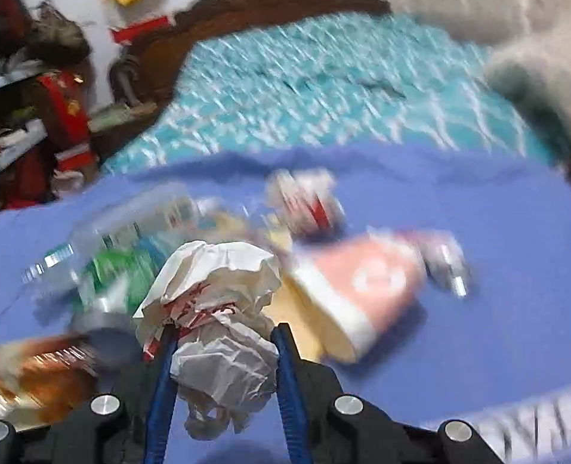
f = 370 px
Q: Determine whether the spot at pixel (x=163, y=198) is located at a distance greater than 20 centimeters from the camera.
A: yep
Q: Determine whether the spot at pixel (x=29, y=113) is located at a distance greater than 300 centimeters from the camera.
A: nope
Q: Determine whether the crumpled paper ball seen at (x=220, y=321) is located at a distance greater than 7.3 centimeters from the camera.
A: yep
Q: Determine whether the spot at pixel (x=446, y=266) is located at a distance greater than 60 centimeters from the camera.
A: nope
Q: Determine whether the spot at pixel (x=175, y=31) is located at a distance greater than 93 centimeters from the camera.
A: yep
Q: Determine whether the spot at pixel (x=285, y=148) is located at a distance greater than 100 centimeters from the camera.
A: nope
